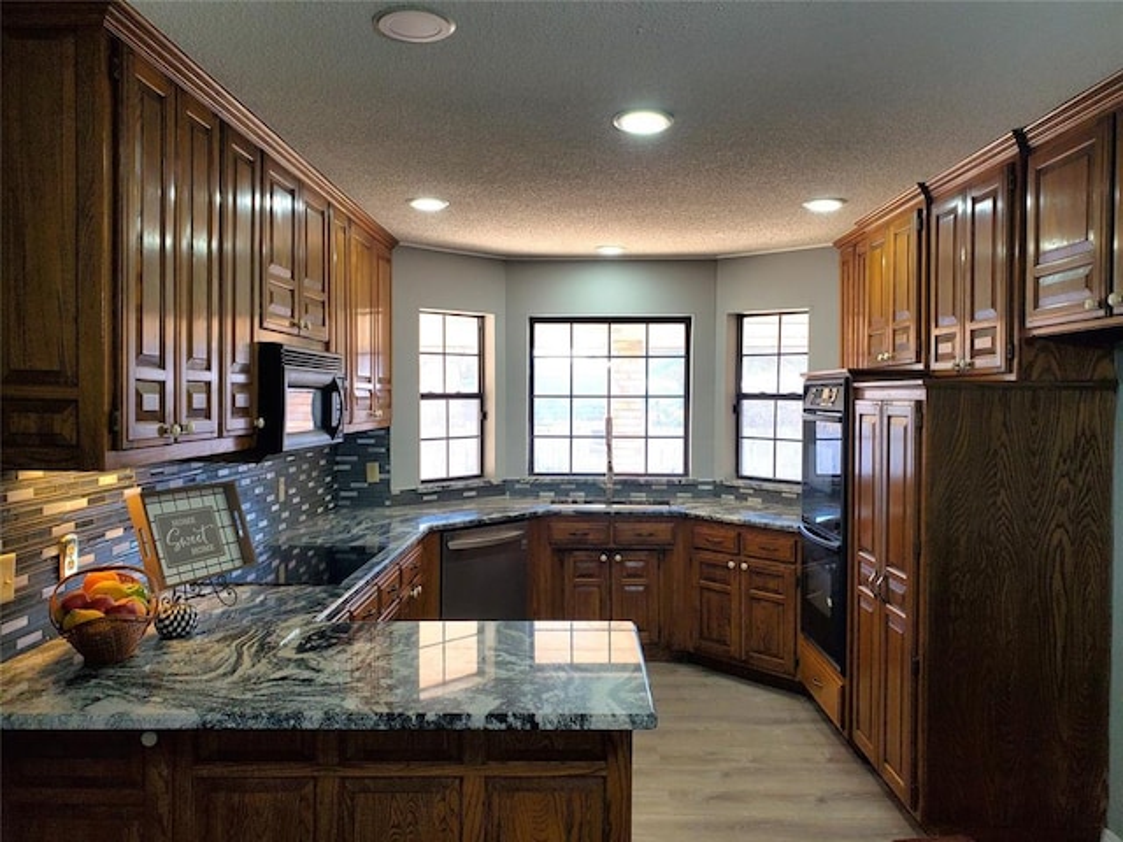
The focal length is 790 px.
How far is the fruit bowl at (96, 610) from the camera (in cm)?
187.5
